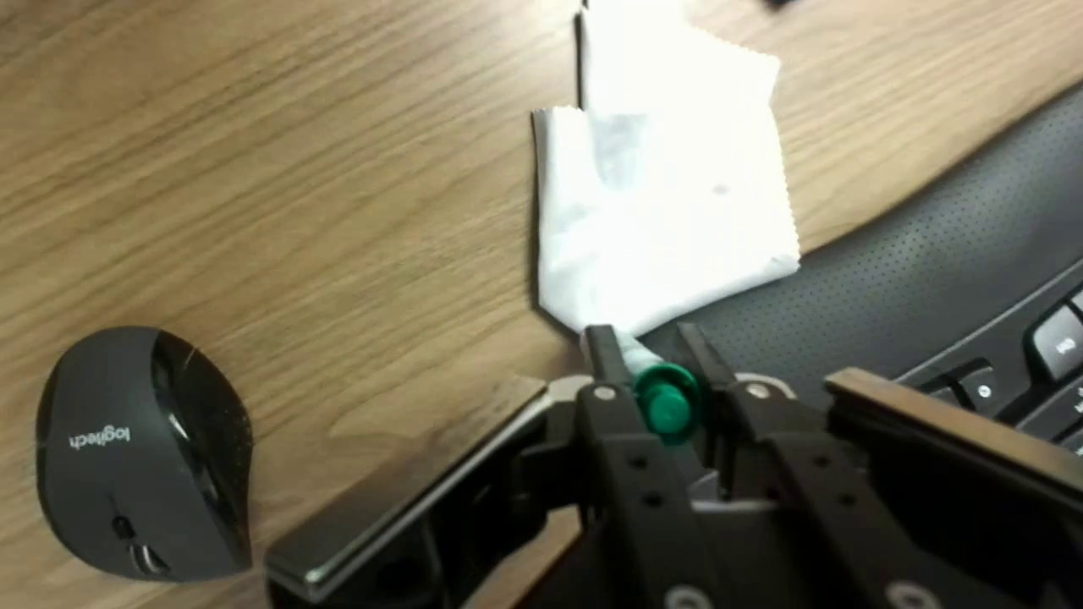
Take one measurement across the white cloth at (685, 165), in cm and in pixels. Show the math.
True size ≈ 10.3 cm
Edges: (536, 169), (782, 164)
Size in the image = √((782 − 536)² + (169 − 164)²) = 246 px
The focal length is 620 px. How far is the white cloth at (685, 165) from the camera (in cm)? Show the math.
Distance from the camera = focal length × true size / size in the image = 620 × 10.3 / 246 = 26.0 cm
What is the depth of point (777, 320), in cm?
26.2
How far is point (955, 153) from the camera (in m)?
0.28
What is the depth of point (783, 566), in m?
0.09
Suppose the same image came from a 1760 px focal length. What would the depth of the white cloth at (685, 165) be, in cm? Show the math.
Distance from the camera = focal length × true size / size in the image = 1760 × 10.3 / 246 = 73.7 cm
